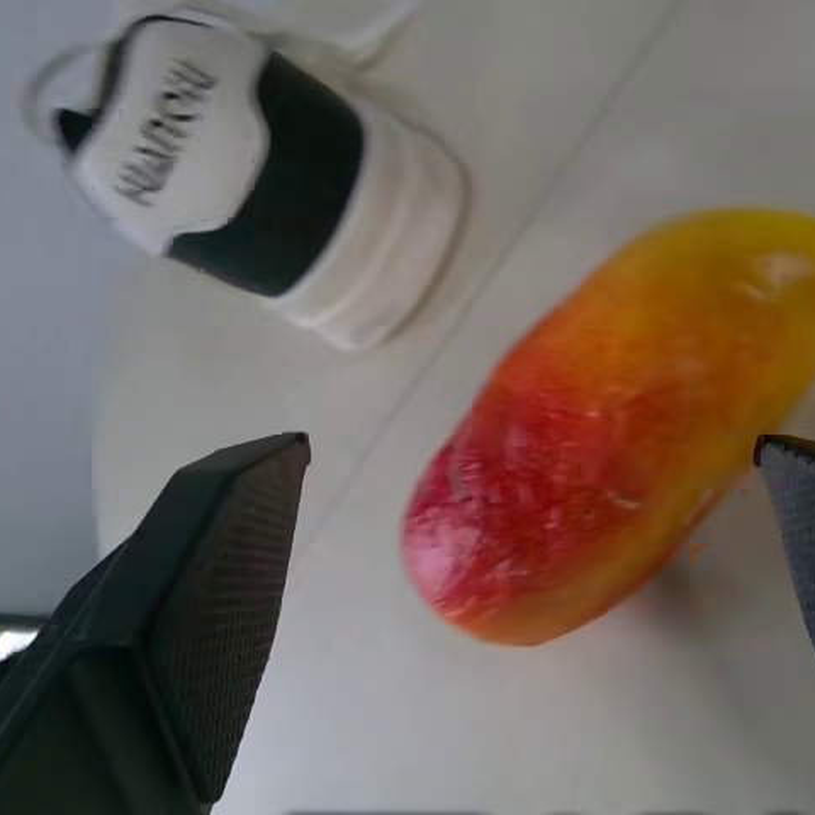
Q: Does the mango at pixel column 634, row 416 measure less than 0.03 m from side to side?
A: No
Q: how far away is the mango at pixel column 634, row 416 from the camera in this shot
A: 114 mm
